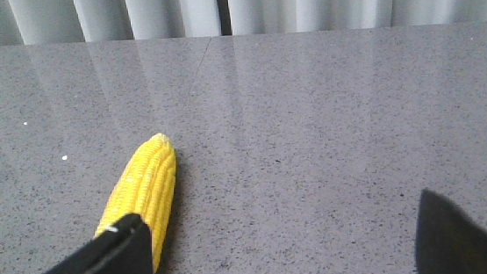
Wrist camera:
Compared with the fingertips, the corn @ (x=143, y=191) sits off to the side by 11 centimetres left.
